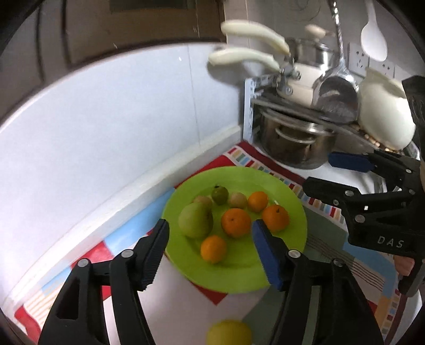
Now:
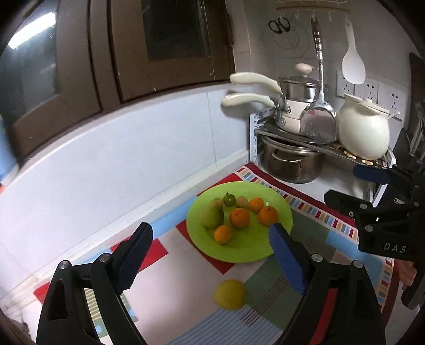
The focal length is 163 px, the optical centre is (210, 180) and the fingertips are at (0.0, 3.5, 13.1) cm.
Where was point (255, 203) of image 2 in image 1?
[256, 200]
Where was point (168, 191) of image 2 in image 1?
[135, 183]
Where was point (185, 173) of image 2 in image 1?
[156, 157]
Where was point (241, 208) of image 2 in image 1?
[237, 209]
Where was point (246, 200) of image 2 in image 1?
[244, 196]
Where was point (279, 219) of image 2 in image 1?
[290, 223]
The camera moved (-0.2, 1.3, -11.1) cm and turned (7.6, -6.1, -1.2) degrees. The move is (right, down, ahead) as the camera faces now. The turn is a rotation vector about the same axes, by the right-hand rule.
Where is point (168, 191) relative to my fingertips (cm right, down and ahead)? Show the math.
Match in image 1: (135, 183)
Lens distortion: too large to triangulate
Estimated depth ≈ 36.3 cm
Right of the camera ≈ -9.6 cm
Down from the camera ≈ 2.6 cm
Offset = (right, down, depth) − fingertips = (-9.6, 2.6, 36.3) − (0.0, 3.5, 13.1) = (-9.6, -0.9, 23.2) cm
Between the fingers? no
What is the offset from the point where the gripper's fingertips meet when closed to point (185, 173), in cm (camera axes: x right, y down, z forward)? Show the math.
Match in image 1: (156, 157)
Lens distortion: too large to triangulate
Estimated depth ≈ 38.0 cm
Right of the camera ≈ -6.0 cm
Down from the camera ≈ -1.5 cm
Offset = (right, down, depth) − fingertips = (-6.0, -1.5, 38.0) − (0.0, 3.5, 13.1) = (-6.0, -5.0, 24.9) cm
Between the fingers? no
